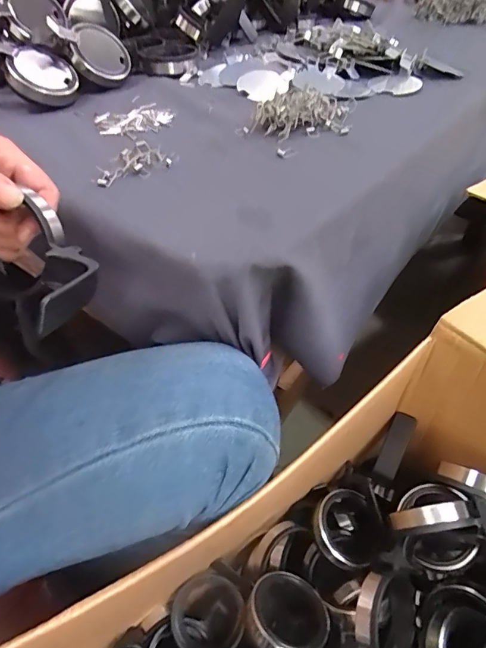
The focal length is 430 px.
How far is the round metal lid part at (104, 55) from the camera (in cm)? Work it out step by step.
Opposite edges: (101, 26), (101, 87)
Real span ≈ 7.2 cm
Span in the image = 87 − 26 = 61 px
Distance = focal length × real span ÷ span in the image = 430 × 7.2 ÷ 61 = 50.8 cm
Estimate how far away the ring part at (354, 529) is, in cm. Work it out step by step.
Opposite edges: (350, 489), (351, 571)
Real span ≈ 8.0 cm
Span in the image = √((351 − 350)² + (571 − 489)²) = 82 px
Distance = focal length × real span ÷ span in the image = 430 × 8.0 ÷ 82 = 42.0 cm
